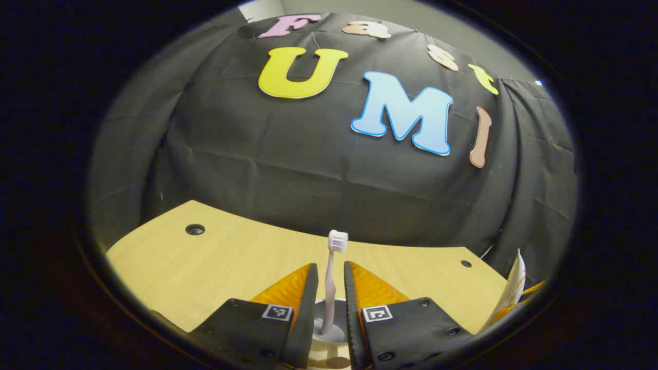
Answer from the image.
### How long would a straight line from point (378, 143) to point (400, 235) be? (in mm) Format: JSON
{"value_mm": 438}

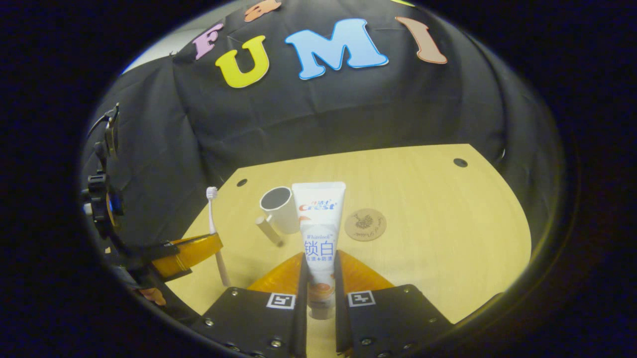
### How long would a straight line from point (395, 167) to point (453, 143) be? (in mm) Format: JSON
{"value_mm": 363}

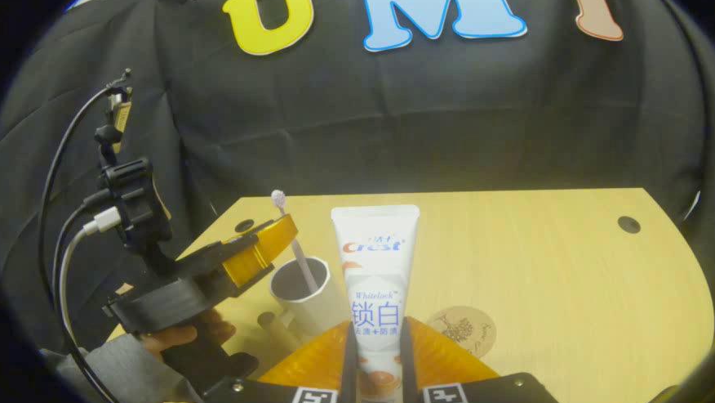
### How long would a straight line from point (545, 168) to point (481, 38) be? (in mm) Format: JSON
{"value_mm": 359}

